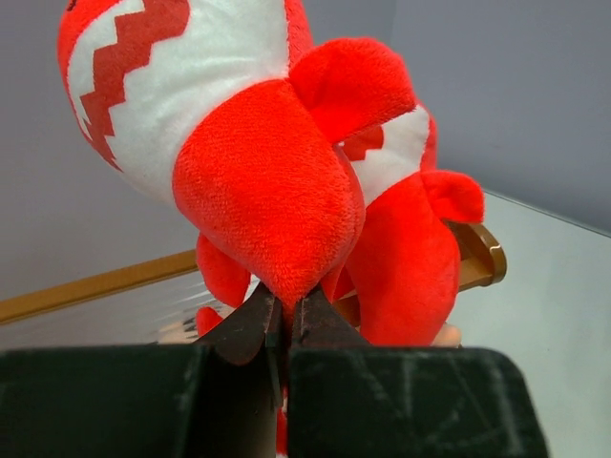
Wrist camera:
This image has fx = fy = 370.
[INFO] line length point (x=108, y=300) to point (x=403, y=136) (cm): 24.0
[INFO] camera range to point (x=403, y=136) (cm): 23.3
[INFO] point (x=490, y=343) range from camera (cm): 53.6
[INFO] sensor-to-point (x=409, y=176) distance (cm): 23.1
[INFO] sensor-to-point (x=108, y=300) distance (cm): 27.8
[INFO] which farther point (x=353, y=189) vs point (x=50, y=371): point (x=353, y=189)
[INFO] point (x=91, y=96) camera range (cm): 13.0
